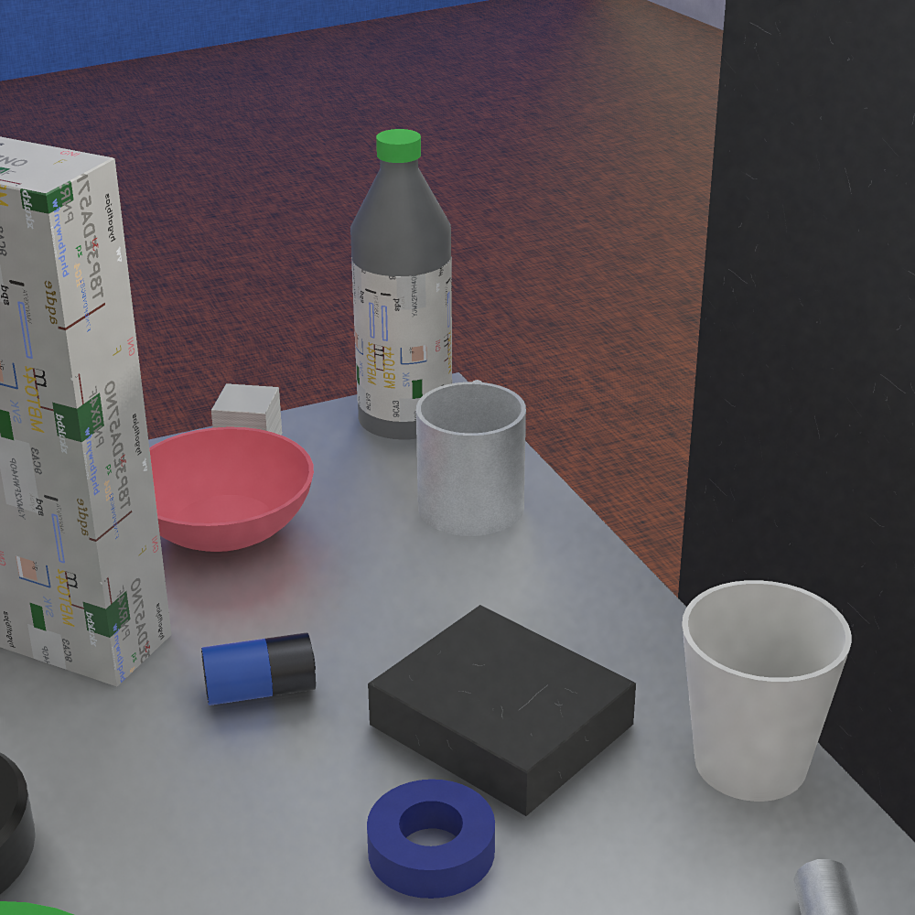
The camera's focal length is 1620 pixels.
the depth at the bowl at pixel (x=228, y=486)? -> 110.5cm
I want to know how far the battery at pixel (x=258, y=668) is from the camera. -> 90.5cm
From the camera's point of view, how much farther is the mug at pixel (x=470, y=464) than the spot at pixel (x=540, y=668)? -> 14.0cm
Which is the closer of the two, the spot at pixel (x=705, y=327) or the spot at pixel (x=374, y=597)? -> The spot at pixel (x=374, y=597)
